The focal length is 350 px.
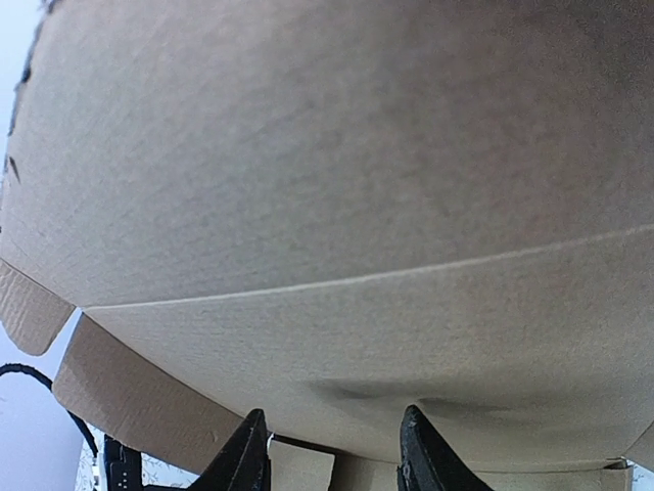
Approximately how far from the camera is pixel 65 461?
0.51m

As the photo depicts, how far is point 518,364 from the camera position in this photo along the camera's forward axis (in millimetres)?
67

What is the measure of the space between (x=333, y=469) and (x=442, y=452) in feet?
0.82

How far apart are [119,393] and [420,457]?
7.19 inches

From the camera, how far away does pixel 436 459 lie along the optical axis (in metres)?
0.07

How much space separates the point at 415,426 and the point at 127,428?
0.19 metres

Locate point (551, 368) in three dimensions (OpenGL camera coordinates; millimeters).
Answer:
(51, -29, -65)

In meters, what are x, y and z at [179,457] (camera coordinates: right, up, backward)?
(-0.102, -0.146, -0.192)

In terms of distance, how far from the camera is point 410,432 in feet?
0.28

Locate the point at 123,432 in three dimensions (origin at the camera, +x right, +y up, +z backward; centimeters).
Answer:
(-12.9, -11.8, -17.0)

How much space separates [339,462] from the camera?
27.0cm

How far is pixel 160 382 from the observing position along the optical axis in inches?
7.57

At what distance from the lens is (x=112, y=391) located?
169mm

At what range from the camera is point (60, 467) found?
1.622 ft

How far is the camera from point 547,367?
65 mm
